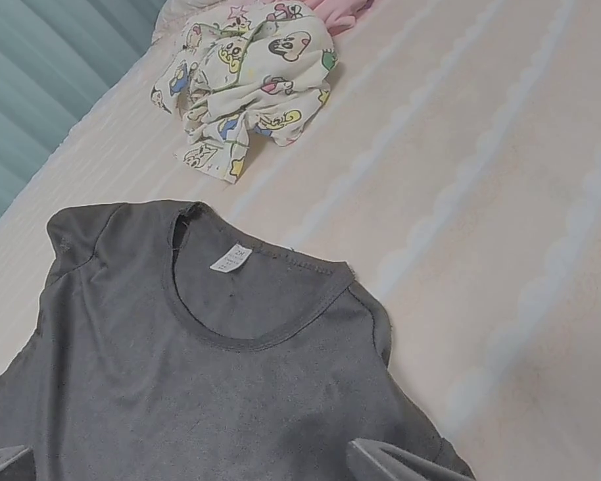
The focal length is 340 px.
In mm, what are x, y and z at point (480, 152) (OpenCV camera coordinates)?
(126, -60, 236)

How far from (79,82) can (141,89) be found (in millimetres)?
793

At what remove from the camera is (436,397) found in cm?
16.0

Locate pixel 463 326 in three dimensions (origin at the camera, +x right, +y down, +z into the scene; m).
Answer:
(0.086, 0.042, 0.176)

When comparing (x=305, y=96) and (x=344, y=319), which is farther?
(x=305, y=96)

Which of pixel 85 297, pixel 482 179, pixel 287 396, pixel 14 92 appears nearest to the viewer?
pixel 287 396

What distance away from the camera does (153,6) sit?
1.360 metres

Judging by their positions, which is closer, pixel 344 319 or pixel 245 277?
pixel 344 319

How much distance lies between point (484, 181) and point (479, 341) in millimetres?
104

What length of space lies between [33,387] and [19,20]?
5.063ft

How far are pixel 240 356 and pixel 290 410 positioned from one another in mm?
53

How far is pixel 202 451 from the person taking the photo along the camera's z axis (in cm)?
17.8

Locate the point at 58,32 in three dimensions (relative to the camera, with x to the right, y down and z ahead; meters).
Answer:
(-0.946, -0.945, 1.099)

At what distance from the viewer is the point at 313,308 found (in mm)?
214

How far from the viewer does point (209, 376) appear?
21.3 centimetres

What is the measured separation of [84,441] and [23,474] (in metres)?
0.208

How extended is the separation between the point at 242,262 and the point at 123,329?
0.418 ft

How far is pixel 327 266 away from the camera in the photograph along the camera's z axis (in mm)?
229

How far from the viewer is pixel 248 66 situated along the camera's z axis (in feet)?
1.133

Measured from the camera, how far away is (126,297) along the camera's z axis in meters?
0.292

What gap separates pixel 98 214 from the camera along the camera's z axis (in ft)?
1.221

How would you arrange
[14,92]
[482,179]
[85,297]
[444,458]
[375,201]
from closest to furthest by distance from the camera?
[444,458] < [482,179] < [375,201] < [85,297] < [14,92]

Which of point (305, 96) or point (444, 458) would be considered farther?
point (305, 96)
